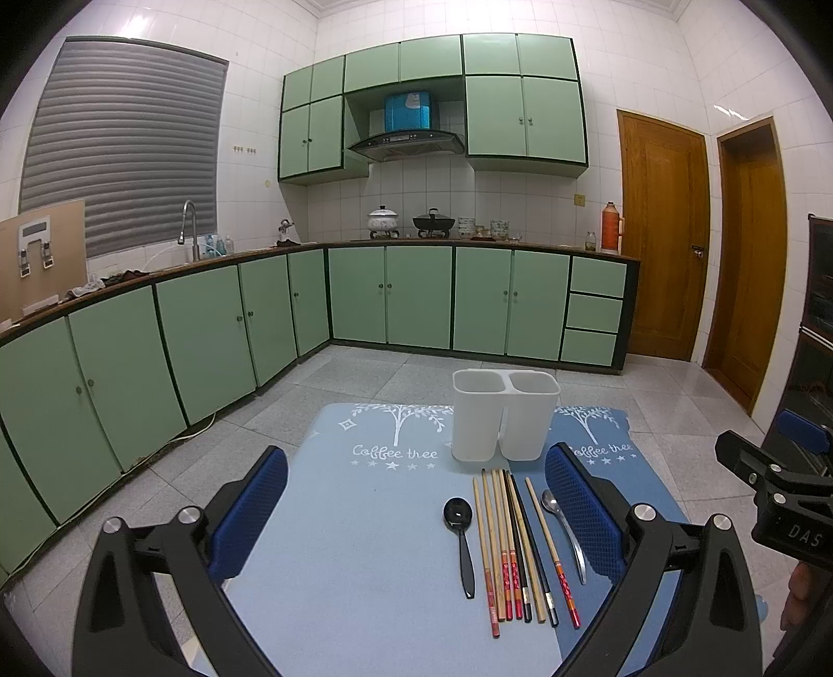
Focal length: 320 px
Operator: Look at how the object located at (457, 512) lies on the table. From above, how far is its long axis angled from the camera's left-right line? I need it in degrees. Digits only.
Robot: 86
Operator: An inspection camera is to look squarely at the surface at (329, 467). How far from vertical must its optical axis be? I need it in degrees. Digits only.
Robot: 0
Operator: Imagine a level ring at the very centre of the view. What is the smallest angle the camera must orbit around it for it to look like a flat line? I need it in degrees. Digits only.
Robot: 19
